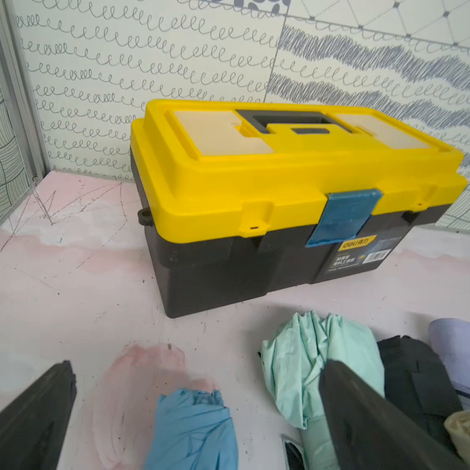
Q: What's the left-right and up-down distance between where the gripper is pointing and the light blue umbrella? Reply in plain English.
A: Move 0.3 cm to the left and 11.2 cm down.
Q: How far should I advance the hand so its fingertips are level with the light blue umbrella? Reply in plain English.
A: 4.4 cm from the fingertips.
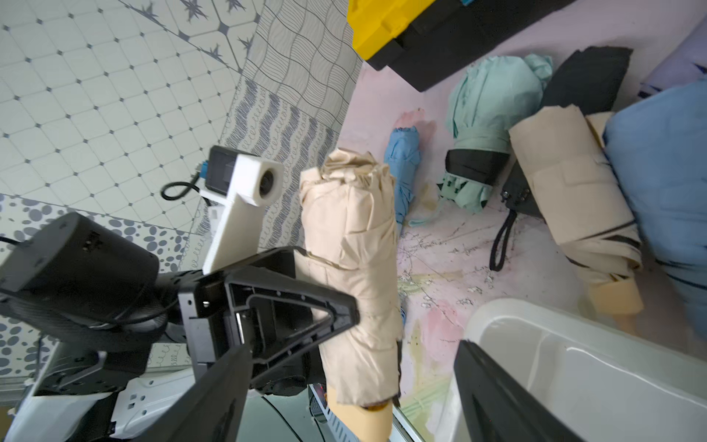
Q: What's the left-right and up-down distance between where the gripper is pointing and the umbrella at (352, 249)? Reply in plain English.
A: Move 0.0 cm to the right and 0.7 cm up.
Q: How far should I advance the hand so its fingertips are level with the umbrella at (352, 249)? Reply in plain English.
A: 5.9 cm from the fingertips.
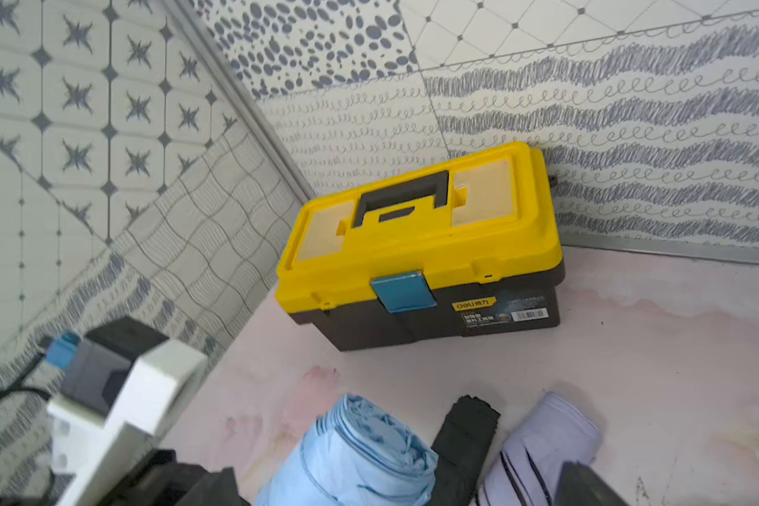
Q: What's the left-right and up-down distance between where the gripper is pointing and the folded light-blue umbrella? Reply in plain English.
A: Move 2.4 cm to the left and 7.7 cm down.
Q: How far should I advance the hand so its fingertips are level with the yellow-and-black toolbox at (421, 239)? Reply in plain English.
A: 36.1 cm from the fingertips.
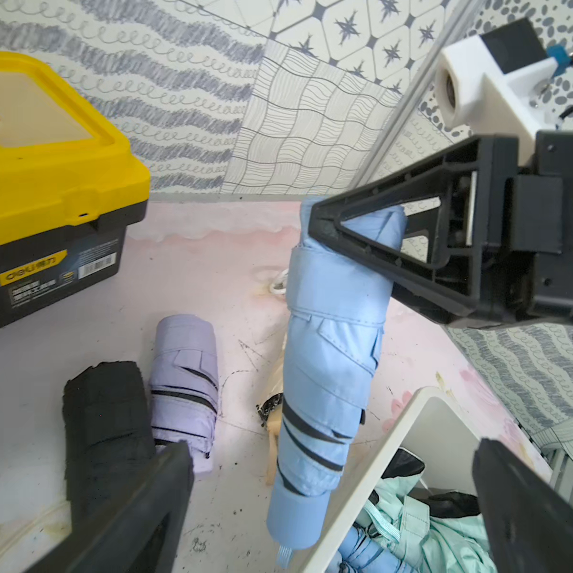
Q: How far should I advance the hand so its fingertips are level with the blue umbrella at (329, 356)? Reply in plain English.
A: 5.8 cm from the fingertips.
